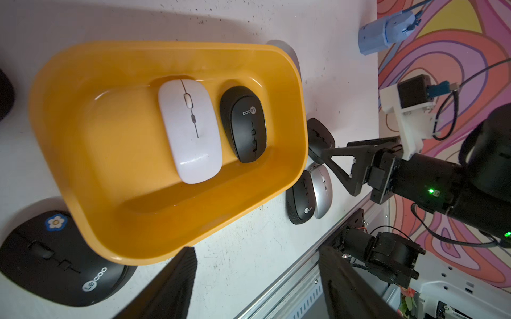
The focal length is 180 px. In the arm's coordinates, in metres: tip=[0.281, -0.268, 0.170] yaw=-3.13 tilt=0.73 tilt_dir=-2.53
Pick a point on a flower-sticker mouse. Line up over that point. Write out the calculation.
Flower-sticker mouse: pixel (56, 223)
Where the gripper would land: (181, 191)
Gap right in the image: about -0.103 m
Gap up in the image: about -0.005 m
Image right, in the arm's axes = (cos(yaw), sin(yaw)) = (cos(-3.13), sin(-3.13)) = (-1.000, -0.012)
Image up, in the arm's axes = (-sin(yaw), cos(yaw)) = (0.012, -1.000)
Move = gap right * image right + gap up * image up = -0.103 * (-1.000, -0.012) + (-0.005) * (0.012, -1.000) = (0.103, 0.006) m
New position = tip + move = (0.281, -0.268) + (0.103, 0.006) = (0.384, -0.262) m
Distance to move = sqrt(0.103^2 + 0.006^2) = 0.103 m
Lined up before moving (within 0.02 m)? 0.103 >= 0.02, so no
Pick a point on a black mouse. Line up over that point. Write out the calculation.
Black mouse: pixel (242, 115)
Where the gripper would land: (181, 191)
Gap right in the image: about 0.067 m
Gap up in the image: about 0.087 m
Image right, in the arm's axes = (cos(yaw), sin(yaw)) = (cos(-3.13), sin(-3.13)) = (-1.000, -0.012)
Image up, in the arm's axes = (-sin(yaw), cos(yaw)) = (0.012, -1.000)
Move = gap right * image right + gap up * image up = 0.067 * (-1.000, -0.012) + 0.087 * (0.012, -1.000) = (-0.066, -0.088) m
New position = tip + move = (0.281, -0.268) + (-0.066, -0.088) = (0.215, -0.356) m
Distance to move = sqrt((-0.066)^2 + (-0.088)^2) = 0.110 m
Lined up before moving (within 0.02 m)? 0.110 >= 0.02, so no
